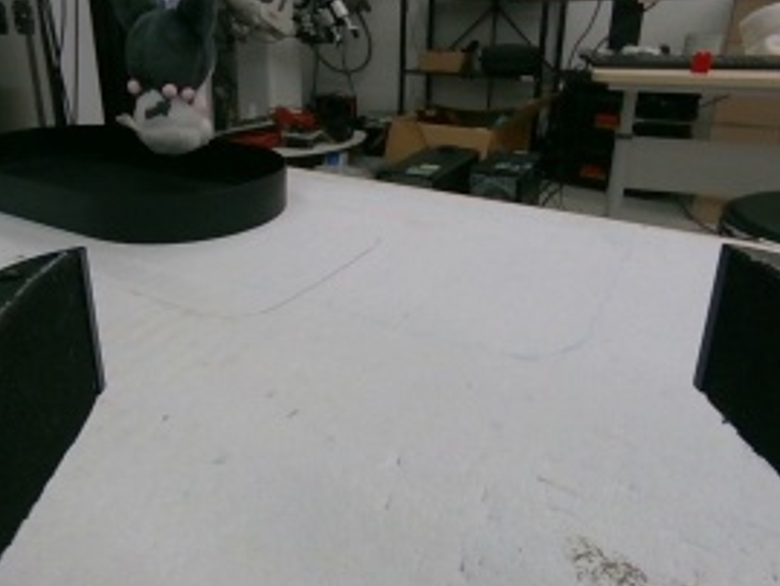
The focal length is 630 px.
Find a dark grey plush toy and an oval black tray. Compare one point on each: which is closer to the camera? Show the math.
Dark grey plush toy: at (169, 33), depth ≈ 44.6 cm
Oval black tray: at (68, 195), depth ≈ 39.8 cm
Comparison: 39.8 < 44.6
Answer: oval black tray
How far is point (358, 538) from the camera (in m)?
0.173
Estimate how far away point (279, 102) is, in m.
3.347
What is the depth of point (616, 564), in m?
0.163
